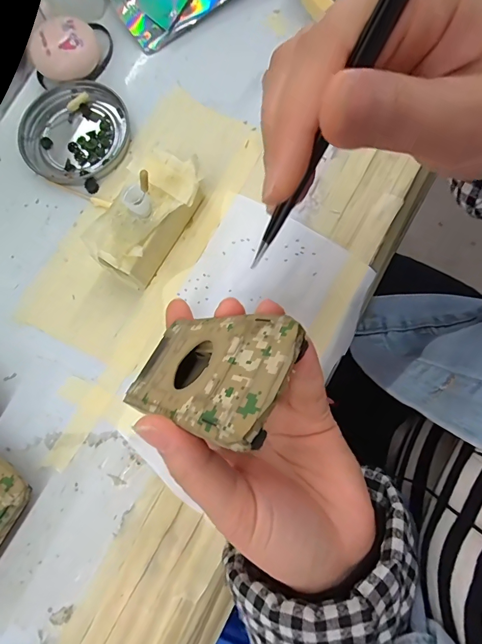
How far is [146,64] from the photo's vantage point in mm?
293

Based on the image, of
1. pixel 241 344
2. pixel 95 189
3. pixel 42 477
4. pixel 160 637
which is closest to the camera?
pixel 241 344

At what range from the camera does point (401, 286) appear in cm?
42.5

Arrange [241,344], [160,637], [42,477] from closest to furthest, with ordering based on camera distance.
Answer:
[241,344] → [160,637] → [42,477]

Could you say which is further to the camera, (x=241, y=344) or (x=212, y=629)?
(x=212, y=629)

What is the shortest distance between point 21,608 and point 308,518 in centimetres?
19.0

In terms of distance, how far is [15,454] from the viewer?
0.243 metres

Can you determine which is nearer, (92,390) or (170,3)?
(92,390)

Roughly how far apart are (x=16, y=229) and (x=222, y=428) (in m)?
0.239

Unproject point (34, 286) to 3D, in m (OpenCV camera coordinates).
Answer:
(-0.141, -0.024, 0.264)

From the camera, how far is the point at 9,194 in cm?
28.0

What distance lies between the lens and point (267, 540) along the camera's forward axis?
0.156 m

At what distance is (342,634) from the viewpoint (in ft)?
0.508

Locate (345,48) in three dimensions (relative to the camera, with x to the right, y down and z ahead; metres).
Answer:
(0.029, -0.076, 0.107)

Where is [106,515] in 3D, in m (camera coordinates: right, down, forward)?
(-0.081, 0.117, 0.233)

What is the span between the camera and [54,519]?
0.233 metres

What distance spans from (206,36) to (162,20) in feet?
0.111

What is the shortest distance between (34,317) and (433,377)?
0.270m

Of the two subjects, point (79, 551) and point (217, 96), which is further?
point (217, 96)

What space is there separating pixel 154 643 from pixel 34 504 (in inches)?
4.10

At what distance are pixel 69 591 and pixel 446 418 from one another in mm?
240

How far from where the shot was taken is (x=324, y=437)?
0.190 metres

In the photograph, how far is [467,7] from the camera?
0.112 m
